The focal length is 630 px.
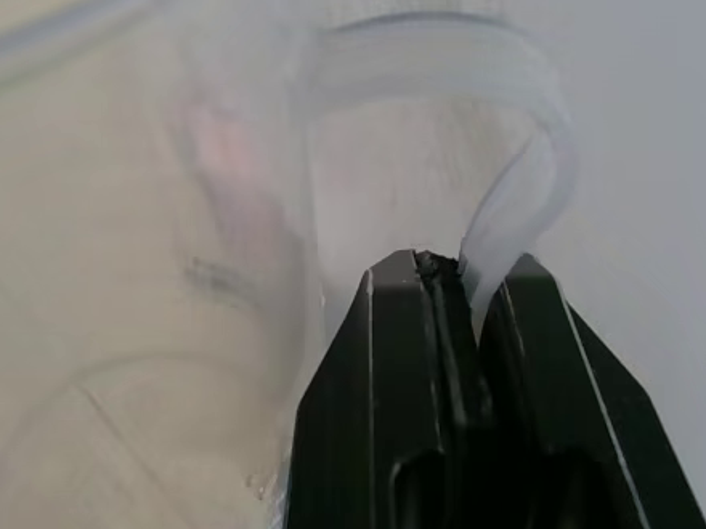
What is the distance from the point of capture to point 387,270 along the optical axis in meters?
0.073

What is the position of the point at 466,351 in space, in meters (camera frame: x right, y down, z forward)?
(0.012, 0.009, 0.065)

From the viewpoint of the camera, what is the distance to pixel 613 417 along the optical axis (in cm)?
5.8

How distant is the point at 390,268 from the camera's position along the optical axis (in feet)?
0.241

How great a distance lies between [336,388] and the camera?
6.3cm

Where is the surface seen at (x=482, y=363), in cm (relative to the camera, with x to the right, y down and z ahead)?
(1.3, 1.0, 6.5)

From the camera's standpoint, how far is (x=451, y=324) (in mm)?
68

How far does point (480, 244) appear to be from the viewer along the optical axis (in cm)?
7.2

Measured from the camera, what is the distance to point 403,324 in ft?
0.217

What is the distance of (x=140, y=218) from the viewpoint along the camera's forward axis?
14.0 centimetres

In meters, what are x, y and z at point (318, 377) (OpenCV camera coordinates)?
(-0.004, 0.012, 0.066)

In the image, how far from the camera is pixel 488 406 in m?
0.060
